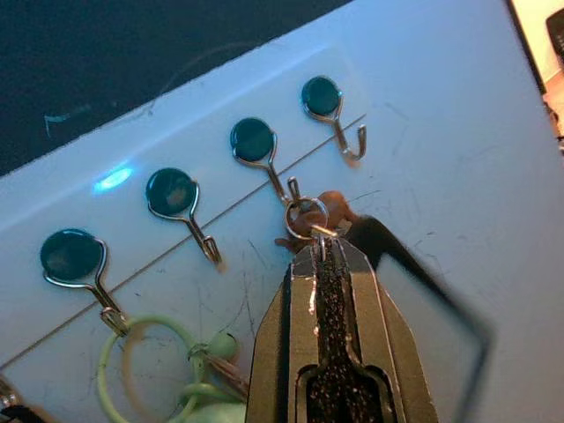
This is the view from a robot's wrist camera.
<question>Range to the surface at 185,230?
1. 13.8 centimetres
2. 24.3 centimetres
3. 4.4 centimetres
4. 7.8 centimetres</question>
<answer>1</answer>
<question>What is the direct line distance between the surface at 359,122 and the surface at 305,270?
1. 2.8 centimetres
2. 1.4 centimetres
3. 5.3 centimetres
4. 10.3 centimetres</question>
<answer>4</answer>
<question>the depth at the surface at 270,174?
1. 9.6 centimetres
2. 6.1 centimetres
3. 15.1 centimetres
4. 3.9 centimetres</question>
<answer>3</answer>
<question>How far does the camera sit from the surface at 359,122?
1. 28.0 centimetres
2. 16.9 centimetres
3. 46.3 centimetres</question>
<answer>2</answer>
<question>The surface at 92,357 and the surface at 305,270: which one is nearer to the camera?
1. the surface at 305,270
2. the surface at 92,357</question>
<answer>1</answer>
